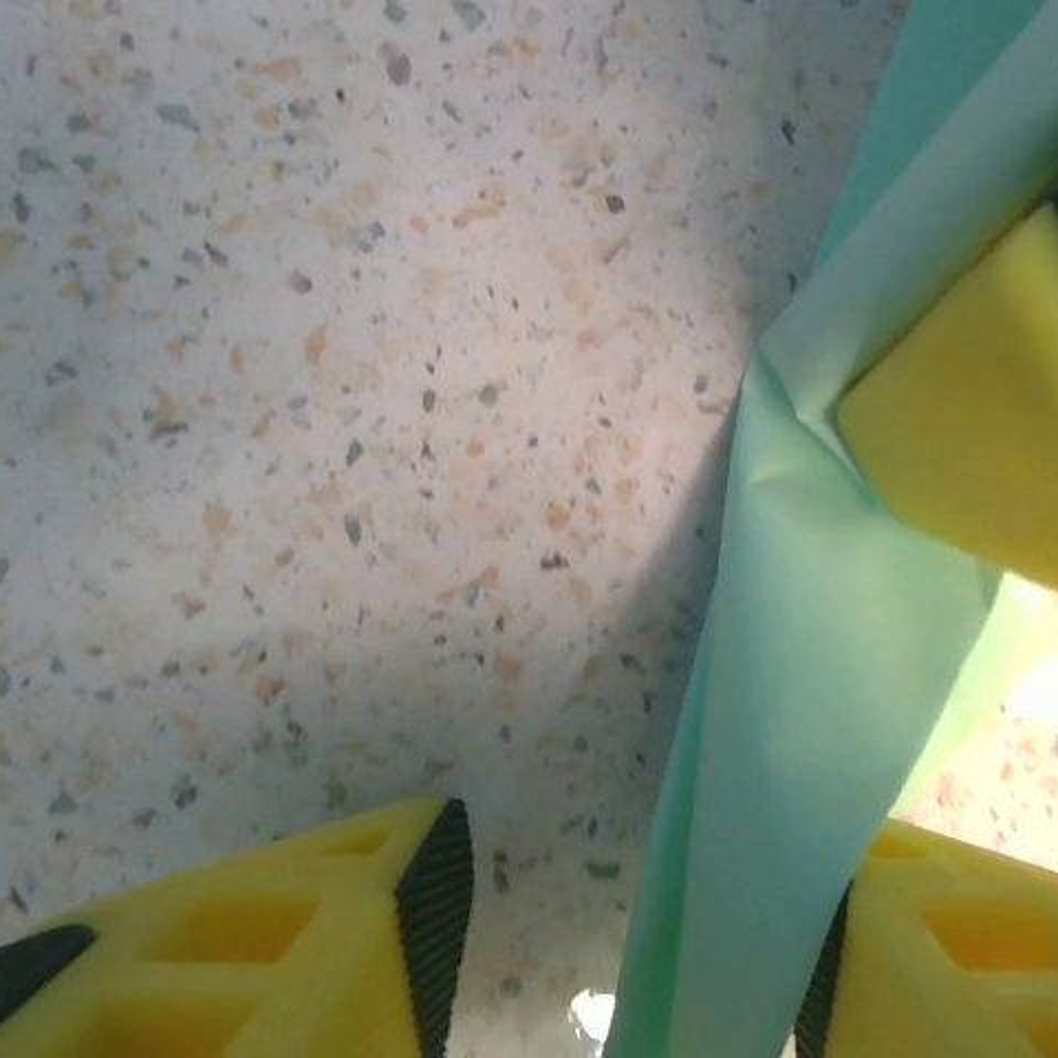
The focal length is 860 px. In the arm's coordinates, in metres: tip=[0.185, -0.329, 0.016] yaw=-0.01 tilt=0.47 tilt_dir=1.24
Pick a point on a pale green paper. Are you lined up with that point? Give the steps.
Pale green paper: at (845, 618)
Where the gripper would land: (611, 822)
Error right in the image ≈ 0.025 m
Error up in the image ≈ 0.024 m
Image right, in the arm's axes = (cos(yaw), sin(yaw)) = (cos(-0.01), sin(-0.01)) = (1.000, -0.010)
Image up, in the arm's axes = (-sin(yaw), cos(yaw)) = (0.010, 1.000)
Move = error right · image right + error up · image up = 0.025 · (1.000, -0.010) + 0.024 · (0.010, 1.000) = (0.025, 0.024) m
Target = tip + move = (0.185, -0.329) + (0.025, 0.024) = (0.210, -0.305) m
Distance to move = √(0.025² + 0.024²) = 0.035 m
Lined up (within 0.02 m)? 0.035 ≥ 0.02, so no
